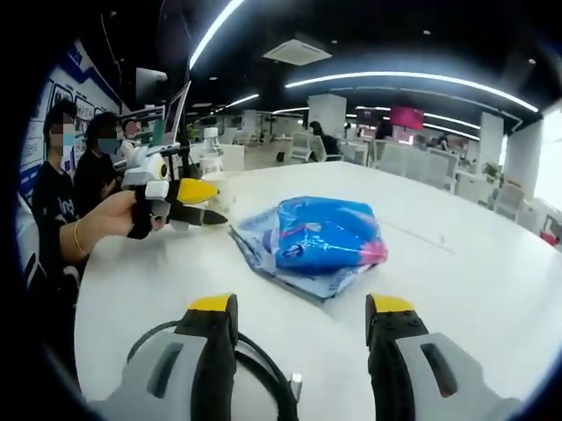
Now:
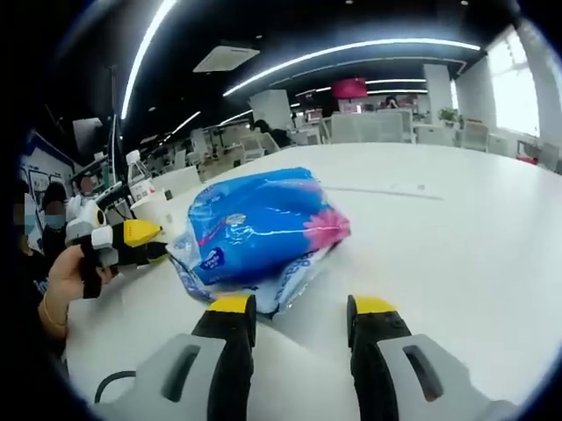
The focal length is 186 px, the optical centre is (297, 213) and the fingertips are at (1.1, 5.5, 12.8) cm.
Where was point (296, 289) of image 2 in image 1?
[345, 286]
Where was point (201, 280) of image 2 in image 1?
[275, 262]
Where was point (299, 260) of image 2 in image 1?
[349, 268]
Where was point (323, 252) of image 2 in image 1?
[366, 267]
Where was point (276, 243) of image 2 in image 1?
[340, 254]
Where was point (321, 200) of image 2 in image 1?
[376, 233]
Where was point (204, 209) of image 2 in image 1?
[289, 211]
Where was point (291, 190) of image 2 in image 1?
[359, 220]
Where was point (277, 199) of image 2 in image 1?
[347, 223]
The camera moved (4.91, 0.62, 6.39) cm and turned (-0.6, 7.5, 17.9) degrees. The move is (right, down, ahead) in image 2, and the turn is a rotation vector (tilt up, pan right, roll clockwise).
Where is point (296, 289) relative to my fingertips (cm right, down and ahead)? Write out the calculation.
In image 1: (345, 286)
Lens distortion: too large to triangulate
Depth ≈ 12.5 cm
Right of the camera ≈ 0.0 cm
Down from the camera ≈ 5.4 cm
From the fingertips = (right, down, depth) − fingertips = (0.0, 5.4, 12.5) − (1.1, 5.5, 12.8) = (-1.1, -0.1, -0.3) cm
Would closing now pinch that exact spot? yes
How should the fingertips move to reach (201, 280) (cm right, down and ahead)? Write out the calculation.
In image 1: (275, 262)
Lens distortion: too large to triangulate
Depth ≈ 13.3 cm
Right of the camera ≈ -8.0 cm
Down from the camera ≈ 5.6 cm
From the fingertips = (right, down, depth) − fingertips = (-8.0, 5.6, 13.3) − (1.1, 5.5, 12.8) = (-9.1, 0.1, 0.5) cm
Would closing now pinch that exact spot? no
